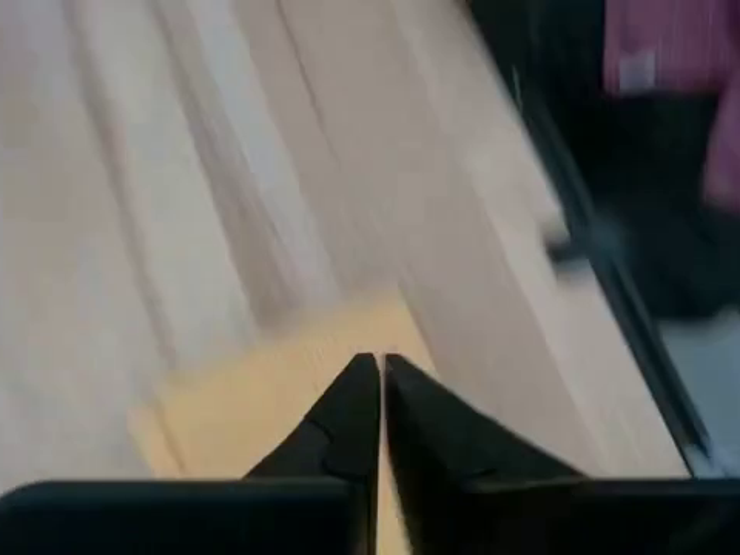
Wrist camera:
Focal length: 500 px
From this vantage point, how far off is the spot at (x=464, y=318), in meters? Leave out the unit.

0.273

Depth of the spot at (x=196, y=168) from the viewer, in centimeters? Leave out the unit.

26.9

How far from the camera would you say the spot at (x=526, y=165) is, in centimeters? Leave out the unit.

31.1

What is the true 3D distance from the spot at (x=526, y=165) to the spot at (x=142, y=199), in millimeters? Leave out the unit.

223

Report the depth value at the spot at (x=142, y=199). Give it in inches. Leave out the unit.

10.1

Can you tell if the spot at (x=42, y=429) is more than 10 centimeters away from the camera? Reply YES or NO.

YES.

